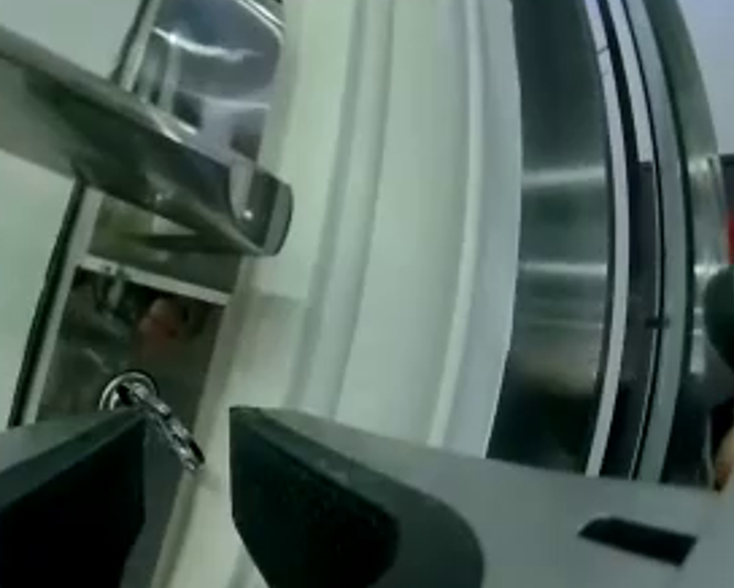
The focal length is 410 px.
- Tell me whether point (241, 287) is closer to the camera than point (206, 163).
= nope
- Guess how far point (416, 246) is from the lens. Measure in centimetres. Digits only.
= 20.6
- what's the real distance point (206, 163) to point (109, 95)
Measure in centimetres. Digits only.
= 2.4
- Quick sanity check: point (109, 95) more than 4 centimetres out from the camera?
= yep
- Estimate the distance from the camera to point (12, 44). Measure in centimetres. Digits only.
= 3.8
- Can you tell me whether point (281, 122) or point (74, 405) is closer to the camera?
= point (74, 405)
